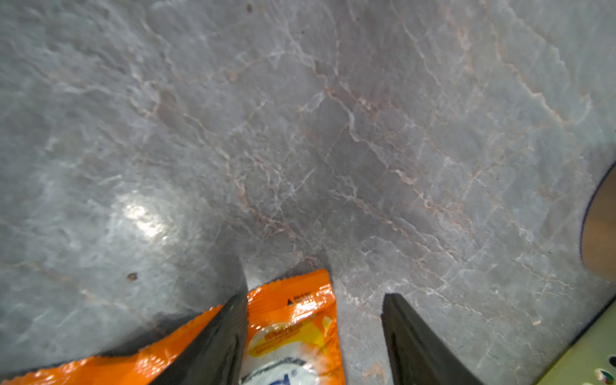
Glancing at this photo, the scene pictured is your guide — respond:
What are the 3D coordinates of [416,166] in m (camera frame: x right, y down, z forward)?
(0.053, -0.009, 0.107)

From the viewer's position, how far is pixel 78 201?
0.073 metres

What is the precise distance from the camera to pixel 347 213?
0.336 ft

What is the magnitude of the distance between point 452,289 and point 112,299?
0.566 feet

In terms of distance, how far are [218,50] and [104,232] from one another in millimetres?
73

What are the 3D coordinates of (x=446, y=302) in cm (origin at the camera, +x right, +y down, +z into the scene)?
(8.4, 6.8, 13.4)

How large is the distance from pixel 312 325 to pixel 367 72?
0.107 m

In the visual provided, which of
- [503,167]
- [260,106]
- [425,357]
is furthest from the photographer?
[503,167]

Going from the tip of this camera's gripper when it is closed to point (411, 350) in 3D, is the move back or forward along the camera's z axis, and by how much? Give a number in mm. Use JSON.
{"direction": "back", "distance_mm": 27}

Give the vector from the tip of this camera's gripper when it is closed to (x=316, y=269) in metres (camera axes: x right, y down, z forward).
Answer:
(0.002, -0.013, 0.009)

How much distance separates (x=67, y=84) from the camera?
67 millimetres

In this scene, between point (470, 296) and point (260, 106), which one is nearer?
point (260, 106)

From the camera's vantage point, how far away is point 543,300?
0.163 meters

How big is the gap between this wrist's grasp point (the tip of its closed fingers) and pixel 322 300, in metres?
0.008

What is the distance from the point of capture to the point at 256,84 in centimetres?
8.1

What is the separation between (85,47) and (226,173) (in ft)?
0.175

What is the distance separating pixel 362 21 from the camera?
8.6 cm

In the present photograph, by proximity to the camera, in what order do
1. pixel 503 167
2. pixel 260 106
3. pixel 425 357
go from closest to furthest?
pixel 425 357 → pixel 260 106 → pixel 503 167

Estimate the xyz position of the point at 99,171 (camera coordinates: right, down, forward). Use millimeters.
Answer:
(-72, -5, 73)

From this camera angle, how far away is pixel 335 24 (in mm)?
83

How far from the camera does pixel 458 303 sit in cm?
13.7

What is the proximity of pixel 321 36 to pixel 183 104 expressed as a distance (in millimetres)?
56

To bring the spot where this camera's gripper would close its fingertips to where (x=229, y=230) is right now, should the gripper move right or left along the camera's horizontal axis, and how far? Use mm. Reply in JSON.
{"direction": "left", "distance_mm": 34}

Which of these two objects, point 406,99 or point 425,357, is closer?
point 425,357

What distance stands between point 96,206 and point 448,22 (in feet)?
0.515

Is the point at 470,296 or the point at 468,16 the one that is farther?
the point at 470,296

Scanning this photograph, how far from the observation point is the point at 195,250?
3.43 inches
